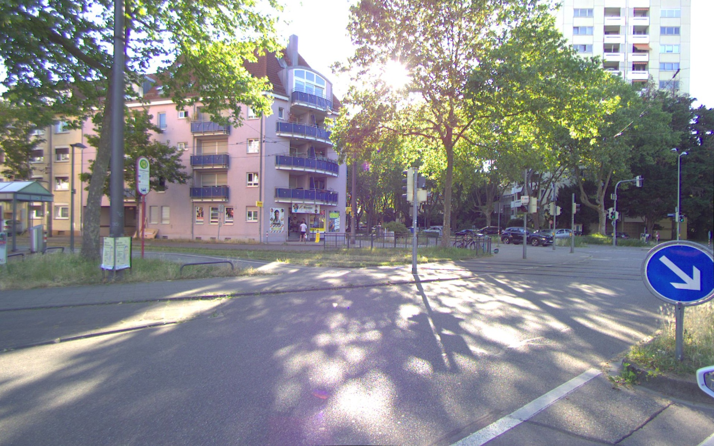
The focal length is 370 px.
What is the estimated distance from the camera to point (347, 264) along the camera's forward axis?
46.7 ft

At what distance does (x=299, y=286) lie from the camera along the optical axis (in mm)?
9083

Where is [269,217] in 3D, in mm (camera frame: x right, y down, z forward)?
(-7635, -679, 31110)

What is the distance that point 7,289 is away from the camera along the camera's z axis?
8455 millimetres

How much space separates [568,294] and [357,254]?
10.4 meters

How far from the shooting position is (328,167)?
3456 cm

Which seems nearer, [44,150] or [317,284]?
[317,284]

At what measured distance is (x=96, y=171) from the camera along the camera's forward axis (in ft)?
40.0

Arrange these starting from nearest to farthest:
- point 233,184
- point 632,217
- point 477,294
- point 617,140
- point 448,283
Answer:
point 477,294, point 448,283, point 233,184, point 617,140, point 632,217

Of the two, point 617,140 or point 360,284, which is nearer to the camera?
point 360,284

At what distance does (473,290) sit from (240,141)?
27134mm

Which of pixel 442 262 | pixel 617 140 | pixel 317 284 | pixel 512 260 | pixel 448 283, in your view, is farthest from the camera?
pixel 617 140

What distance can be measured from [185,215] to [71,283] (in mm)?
24866

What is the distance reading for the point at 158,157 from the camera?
94.6 feet

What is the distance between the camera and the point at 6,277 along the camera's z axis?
930 cm

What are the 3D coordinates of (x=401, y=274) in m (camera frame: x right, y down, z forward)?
(1.28, 1.46, 11.34)

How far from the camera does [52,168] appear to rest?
121ft

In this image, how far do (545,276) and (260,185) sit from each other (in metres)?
24.2

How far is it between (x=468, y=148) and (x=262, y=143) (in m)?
17.2

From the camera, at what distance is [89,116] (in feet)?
48.0

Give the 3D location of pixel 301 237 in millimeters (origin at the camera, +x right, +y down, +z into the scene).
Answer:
(-5156, 1018, 32656)

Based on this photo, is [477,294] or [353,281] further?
[353,281]

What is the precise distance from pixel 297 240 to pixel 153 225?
48.6 feet
